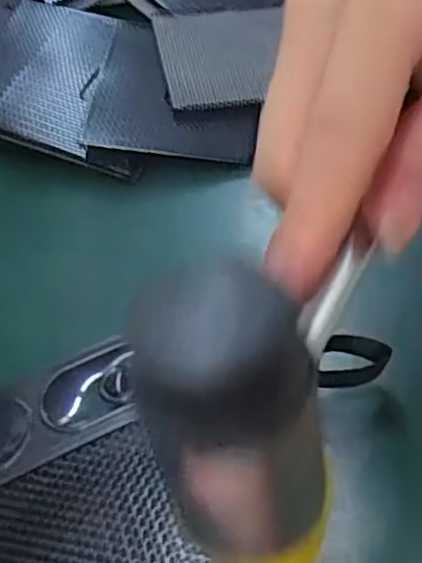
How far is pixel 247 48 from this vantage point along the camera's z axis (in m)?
0.44

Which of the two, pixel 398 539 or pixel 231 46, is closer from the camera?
pixel 398 539

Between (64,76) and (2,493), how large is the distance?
27.9cm

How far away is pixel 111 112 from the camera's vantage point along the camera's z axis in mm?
412

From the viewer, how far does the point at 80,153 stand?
1.319ft

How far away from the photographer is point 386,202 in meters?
0.17

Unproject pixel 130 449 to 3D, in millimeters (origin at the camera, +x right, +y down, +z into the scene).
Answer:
(-25, 53, 231)

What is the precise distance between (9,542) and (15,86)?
0.29 metres

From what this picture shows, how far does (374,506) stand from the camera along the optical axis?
0.28 meters

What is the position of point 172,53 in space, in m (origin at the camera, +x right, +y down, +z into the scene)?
(-0.025, -0.147, 0.433)

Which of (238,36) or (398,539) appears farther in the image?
(238,36)

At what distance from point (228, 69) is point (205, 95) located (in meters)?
0.03

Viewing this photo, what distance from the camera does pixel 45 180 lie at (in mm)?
402

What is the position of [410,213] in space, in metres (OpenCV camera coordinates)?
(0.052, -0.018, 0.173)

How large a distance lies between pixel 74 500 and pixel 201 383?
0.13 metres

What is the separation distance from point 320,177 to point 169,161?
24.5 centimetres

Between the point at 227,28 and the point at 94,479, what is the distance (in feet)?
1.07

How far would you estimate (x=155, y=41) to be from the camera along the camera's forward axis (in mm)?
445

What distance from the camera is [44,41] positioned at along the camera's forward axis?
451 millimetres

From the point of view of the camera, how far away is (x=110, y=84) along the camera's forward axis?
42.3 cm
